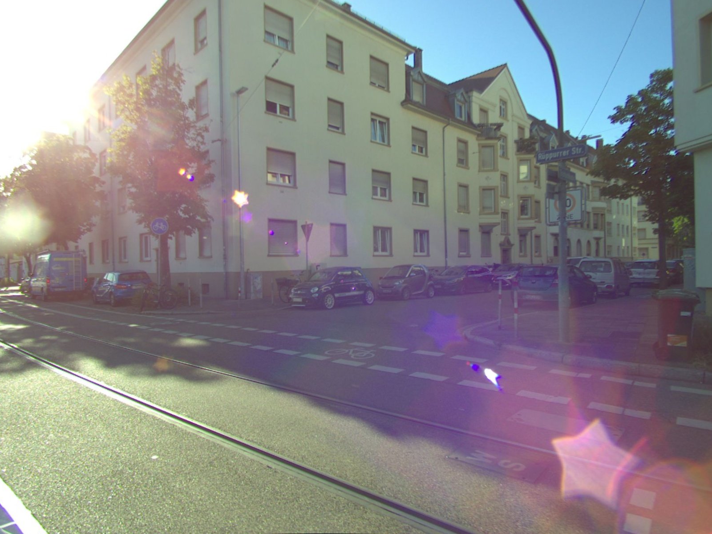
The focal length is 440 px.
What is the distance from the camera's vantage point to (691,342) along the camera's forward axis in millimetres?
6338

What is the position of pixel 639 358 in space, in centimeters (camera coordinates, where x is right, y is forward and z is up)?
(399, 660, -126)

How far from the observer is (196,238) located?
20.7m

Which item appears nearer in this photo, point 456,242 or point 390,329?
point 390,329

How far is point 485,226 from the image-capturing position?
34306 mm

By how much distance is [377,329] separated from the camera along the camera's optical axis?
33.7 ft

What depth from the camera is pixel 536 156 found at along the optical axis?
7.91m

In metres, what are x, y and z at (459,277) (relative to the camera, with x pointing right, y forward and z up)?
(5.03, 22.29, -0.47)

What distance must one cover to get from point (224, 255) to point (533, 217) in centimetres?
2945

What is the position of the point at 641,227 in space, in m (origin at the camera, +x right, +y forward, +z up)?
(50.78, 83.36, 6.94)

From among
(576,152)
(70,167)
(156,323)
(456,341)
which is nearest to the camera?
(576,152)

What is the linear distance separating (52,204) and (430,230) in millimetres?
23264

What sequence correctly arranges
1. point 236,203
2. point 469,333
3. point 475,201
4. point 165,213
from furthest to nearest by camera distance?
point 475,201 → point 236,203 → point 165,213 → point 469,333

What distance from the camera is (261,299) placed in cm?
1910

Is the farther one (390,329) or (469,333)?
(390,329)

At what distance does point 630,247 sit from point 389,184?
55.7 m

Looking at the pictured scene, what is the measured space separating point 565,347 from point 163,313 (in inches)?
495

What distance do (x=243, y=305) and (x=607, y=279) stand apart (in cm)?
1496

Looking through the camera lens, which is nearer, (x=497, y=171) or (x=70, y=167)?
(x=70, y=167)

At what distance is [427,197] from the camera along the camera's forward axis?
96.3ft

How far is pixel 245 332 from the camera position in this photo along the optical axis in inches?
393

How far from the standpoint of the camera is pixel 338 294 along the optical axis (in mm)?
15741

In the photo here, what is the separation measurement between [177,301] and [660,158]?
18.4 m
